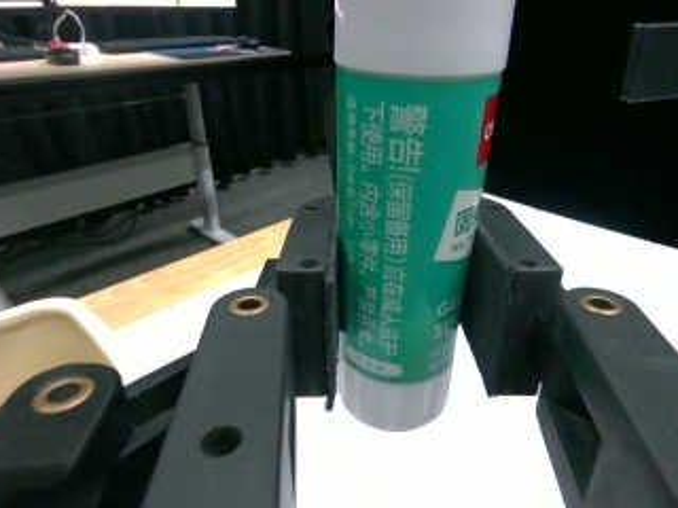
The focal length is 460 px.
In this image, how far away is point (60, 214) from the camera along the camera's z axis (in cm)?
153.7

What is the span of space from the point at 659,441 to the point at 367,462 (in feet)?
0.72

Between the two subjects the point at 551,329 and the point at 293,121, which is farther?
the point at 293,121

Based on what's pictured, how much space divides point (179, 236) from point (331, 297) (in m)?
1.97

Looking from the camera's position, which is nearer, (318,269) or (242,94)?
(318,269)

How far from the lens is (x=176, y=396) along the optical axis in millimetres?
79

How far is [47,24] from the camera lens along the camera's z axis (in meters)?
1.32

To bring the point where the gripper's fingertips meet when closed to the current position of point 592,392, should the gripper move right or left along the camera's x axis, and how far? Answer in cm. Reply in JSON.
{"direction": "right", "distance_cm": 1.8}

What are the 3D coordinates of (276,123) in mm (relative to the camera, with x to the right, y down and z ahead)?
(-330, -696, 2467)

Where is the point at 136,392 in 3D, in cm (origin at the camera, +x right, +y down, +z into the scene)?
(-3.1, 2.1, 7.1)

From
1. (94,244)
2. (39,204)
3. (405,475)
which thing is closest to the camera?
(405,475)

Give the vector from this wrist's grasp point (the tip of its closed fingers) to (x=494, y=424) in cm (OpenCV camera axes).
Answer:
(7.6, 9.4, 15.4)

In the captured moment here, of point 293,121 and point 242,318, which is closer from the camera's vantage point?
point 242,318

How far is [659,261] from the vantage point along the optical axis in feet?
1.41

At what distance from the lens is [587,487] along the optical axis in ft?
0.21

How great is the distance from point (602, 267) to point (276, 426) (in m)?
0.45

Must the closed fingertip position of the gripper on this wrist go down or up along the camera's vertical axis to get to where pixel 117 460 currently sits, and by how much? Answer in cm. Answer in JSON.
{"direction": "down", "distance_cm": 2.1}

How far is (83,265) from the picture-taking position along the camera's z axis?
1.74 metres

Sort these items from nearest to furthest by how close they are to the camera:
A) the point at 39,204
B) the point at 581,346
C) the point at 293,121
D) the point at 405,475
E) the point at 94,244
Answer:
1. the point at 581,346
2. the point at 405,475
3. the point at 39,204
4. the point at 94,244
5. the point at 293,121

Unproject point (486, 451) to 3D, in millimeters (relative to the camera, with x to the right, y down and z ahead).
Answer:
(82, 110, 249)

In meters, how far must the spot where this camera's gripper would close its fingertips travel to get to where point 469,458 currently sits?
0.18

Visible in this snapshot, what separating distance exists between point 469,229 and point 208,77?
1.17 m

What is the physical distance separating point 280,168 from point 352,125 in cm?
264.1

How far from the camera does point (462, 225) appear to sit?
0.09 metres

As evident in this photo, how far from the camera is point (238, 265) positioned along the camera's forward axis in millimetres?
471

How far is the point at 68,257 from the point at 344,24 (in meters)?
2.00

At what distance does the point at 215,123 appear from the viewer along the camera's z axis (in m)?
2.20
